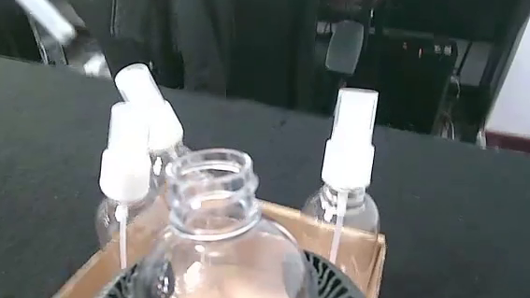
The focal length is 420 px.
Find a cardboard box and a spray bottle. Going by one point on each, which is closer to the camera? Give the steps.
Cardboard box: at (361, 248), depth: about 20.7 cm
Spray bottle: at (124, 180), depth: about 18.2 cm
Compare the depths: 18.2 < 20.7
Answer: spray bottle
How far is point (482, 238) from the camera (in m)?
0.313
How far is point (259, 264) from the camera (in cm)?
10.6
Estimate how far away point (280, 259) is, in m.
0.109
